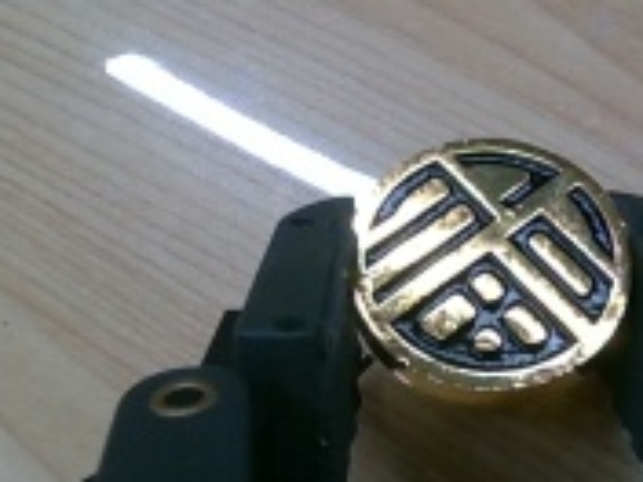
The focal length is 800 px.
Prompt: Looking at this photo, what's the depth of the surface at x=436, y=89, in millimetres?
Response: Its depth is about 137 mm.

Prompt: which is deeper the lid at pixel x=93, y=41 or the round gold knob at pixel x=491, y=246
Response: The farther one is the lid.

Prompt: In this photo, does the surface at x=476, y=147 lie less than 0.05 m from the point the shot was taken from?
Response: no

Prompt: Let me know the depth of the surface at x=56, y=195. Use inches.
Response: Roughly 5.4 in from the viewpoint.

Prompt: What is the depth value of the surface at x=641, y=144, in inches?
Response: The camera is 5.0 in from the surface at x=641, y=144.

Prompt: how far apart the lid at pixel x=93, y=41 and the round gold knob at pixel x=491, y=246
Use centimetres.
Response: Just about 9.9 cm.

